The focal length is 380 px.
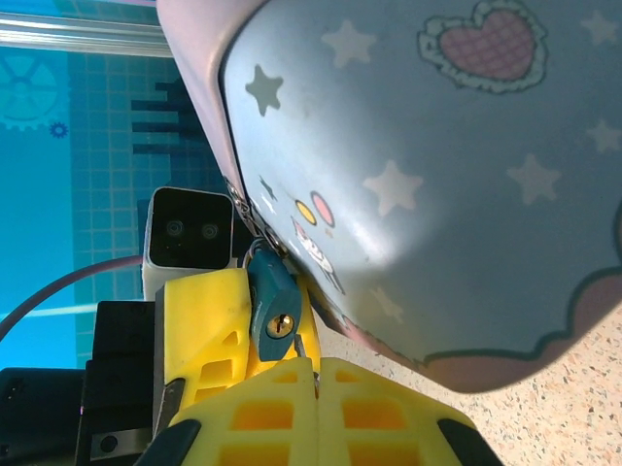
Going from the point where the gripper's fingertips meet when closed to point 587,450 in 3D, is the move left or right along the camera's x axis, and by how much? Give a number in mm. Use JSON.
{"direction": "right", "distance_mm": 125}

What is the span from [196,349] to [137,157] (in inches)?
27.35

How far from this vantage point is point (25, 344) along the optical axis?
25.22 inches

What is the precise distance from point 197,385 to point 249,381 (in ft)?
0.17

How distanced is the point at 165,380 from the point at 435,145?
10.6 centimetres

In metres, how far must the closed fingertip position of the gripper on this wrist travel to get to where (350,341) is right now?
0.40

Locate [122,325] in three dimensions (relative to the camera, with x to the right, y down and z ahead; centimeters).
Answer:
(-8.3, 3.9, 16.6)

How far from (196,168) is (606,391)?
2.319ft

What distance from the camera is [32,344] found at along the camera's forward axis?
0.64m

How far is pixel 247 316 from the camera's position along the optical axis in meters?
0.12

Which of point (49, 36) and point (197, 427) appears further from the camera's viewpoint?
point (49, 36)

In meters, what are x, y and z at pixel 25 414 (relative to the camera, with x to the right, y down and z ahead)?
(-0.143, 0.088, 0.187)

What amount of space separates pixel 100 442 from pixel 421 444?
143mm

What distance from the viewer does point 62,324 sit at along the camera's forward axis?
65.8cm

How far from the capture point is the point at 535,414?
20.1 cm

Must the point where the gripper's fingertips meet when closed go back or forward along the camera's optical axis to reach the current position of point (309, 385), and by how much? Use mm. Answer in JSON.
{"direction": "back", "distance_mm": 18}

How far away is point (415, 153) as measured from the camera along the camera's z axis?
4.8 centimetres

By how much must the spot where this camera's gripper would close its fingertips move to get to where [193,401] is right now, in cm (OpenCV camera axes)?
(-4.1, 2.0, 3.3)

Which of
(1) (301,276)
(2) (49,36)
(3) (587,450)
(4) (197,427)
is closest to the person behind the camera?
(4) (197,427)

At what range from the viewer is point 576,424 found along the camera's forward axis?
0.18 m

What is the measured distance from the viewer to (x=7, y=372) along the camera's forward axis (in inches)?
7.82

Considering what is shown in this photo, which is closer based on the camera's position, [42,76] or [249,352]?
[249,352]

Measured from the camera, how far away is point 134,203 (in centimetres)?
70.6

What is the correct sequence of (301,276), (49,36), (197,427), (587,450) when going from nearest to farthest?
(197,427)
(301,276)
(587,450)
(49,36)

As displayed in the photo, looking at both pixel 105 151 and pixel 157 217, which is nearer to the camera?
pixel 157 217

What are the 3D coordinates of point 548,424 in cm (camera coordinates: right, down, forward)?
(12.1, 9.7, 19.3)
